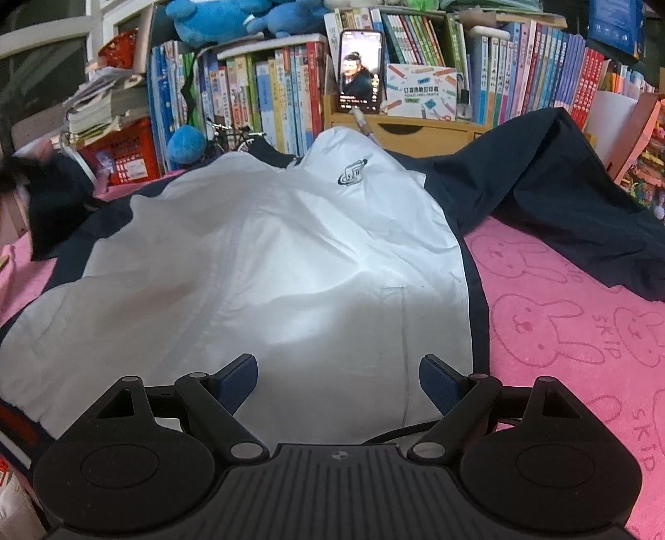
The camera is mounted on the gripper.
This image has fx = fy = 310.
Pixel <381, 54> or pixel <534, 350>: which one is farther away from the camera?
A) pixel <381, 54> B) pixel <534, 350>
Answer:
A) pixel <381, 54>
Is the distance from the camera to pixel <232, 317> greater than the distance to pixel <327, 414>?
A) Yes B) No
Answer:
A) Yes
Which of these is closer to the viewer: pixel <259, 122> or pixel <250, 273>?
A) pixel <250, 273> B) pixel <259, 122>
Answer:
A) pixel <250, 273>
